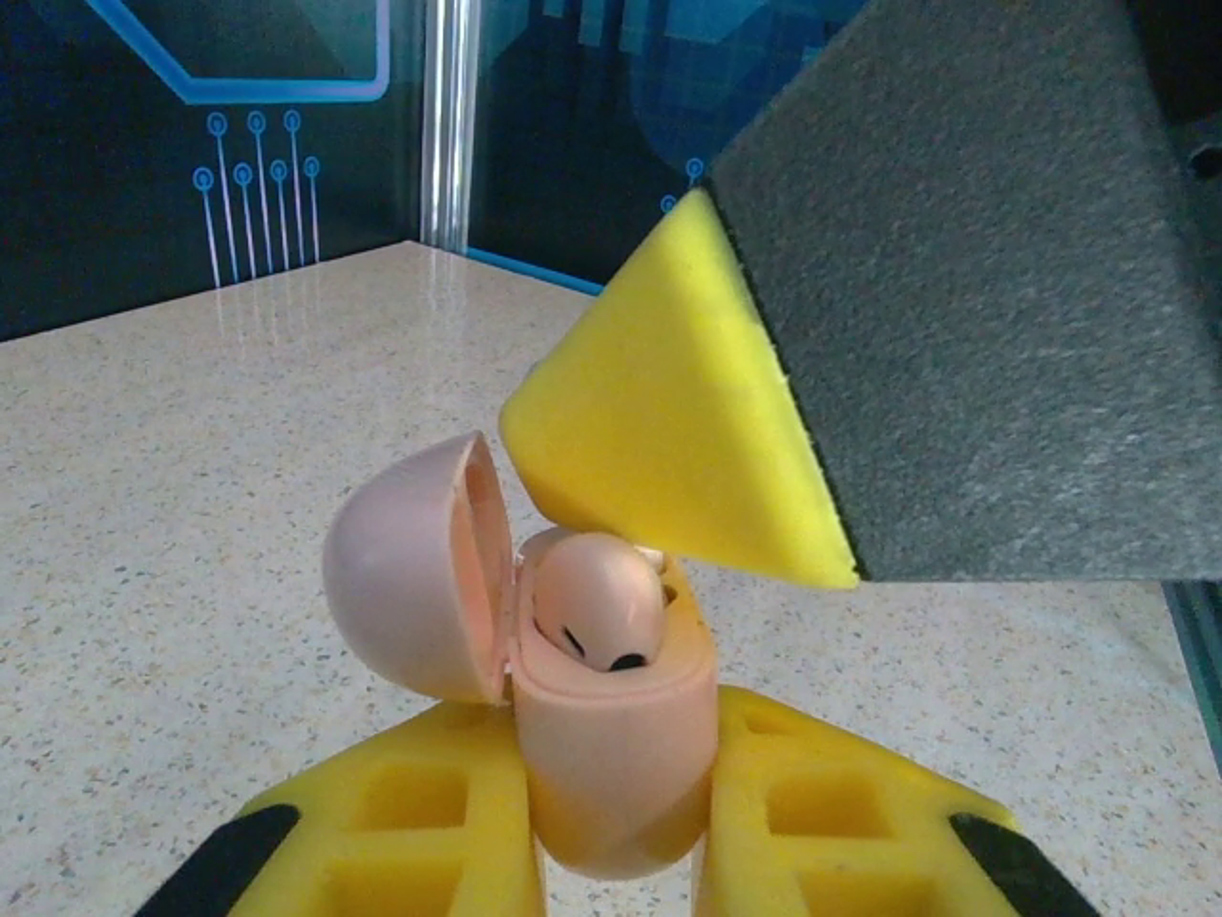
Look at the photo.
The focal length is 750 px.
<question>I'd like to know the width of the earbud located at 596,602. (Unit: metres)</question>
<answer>0.013 metres</answer>
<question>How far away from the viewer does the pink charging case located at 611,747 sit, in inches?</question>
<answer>2.5 inches</answer>
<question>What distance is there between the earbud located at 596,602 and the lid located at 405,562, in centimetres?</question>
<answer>1.7 centimetres</answer>
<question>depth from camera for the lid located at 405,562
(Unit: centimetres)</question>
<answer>6.5 centimetres</answer>
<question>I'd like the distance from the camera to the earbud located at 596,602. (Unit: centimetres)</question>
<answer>6.8 centimetres</answer>
